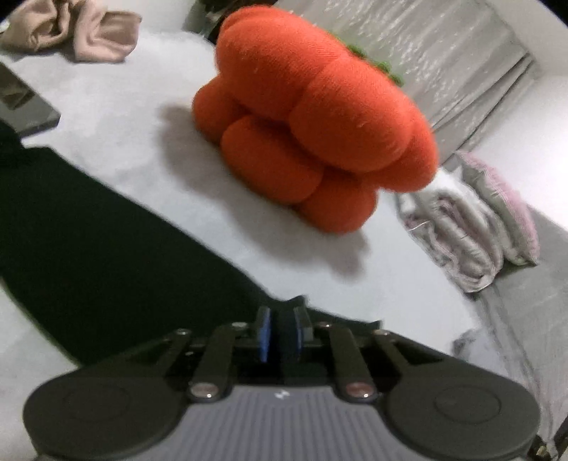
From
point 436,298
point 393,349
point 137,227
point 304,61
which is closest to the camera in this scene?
point 393,349

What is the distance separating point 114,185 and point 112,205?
0.029 meters

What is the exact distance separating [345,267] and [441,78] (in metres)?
2.218

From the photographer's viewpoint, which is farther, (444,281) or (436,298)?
(444,281)

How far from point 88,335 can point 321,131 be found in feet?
0.790

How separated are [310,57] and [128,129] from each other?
0.206 metres

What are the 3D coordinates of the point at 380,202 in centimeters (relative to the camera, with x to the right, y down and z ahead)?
(33.7, -16.5, 84.5)

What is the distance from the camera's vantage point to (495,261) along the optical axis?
2.675ft

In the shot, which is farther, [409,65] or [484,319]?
[409,65]

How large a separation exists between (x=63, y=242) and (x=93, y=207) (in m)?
0.039

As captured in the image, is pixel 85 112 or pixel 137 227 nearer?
pixel 137 227

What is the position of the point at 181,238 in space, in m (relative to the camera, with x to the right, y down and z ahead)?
(-0.074, -0.010, 0.191)

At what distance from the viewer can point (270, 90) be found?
21.5 cm

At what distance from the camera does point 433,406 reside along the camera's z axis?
0.050 m

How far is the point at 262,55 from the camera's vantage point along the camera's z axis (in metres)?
0.193

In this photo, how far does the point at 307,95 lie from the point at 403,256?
0.505 m

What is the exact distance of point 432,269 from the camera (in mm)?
743

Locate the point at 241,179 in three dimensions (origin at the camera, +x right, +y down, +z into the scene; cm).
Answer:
(-4.8, -9.0, 32.5)

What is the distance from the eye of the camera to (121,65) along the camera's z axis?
1.120 feet

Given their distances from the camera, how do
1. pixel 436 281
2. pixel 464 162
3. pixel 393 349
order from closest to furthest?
pixel 393 349 < pixel 436 281 < pixel 464 162

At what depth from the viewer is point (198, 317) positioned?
6.21 inches

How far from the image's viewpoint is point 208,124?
32.2 cm

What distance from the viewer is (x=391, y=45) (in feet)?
4.908
